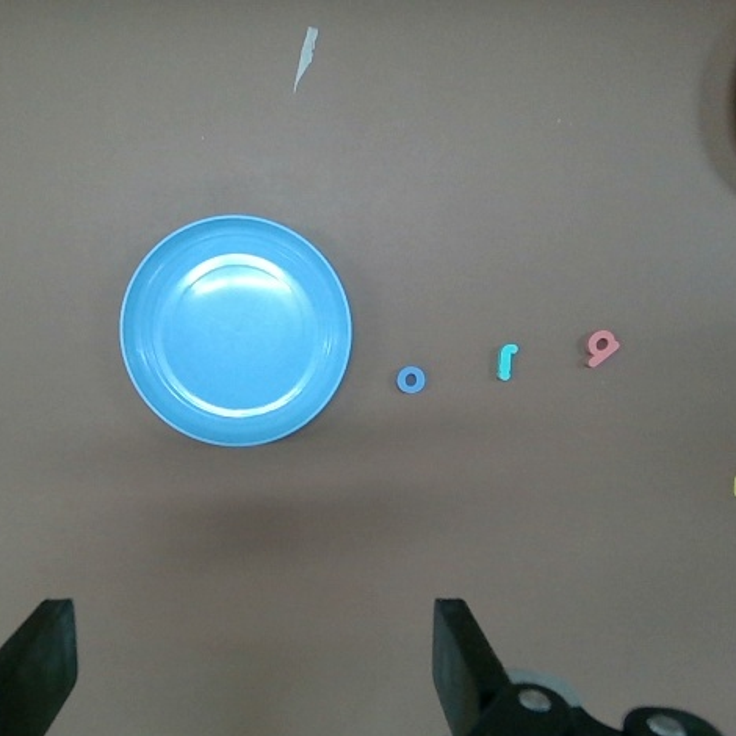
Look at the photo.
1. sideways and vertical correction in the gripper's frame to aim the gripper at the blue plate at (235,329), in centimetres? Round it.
Left by 4 centimetres / up by 8 centimetres.
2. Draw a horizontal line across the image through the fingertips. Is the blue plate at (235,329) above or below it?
Above.
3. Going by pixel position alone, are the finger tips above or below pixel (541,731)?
Above.
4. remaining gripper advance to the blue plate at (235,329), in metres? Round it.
0.38 metres.
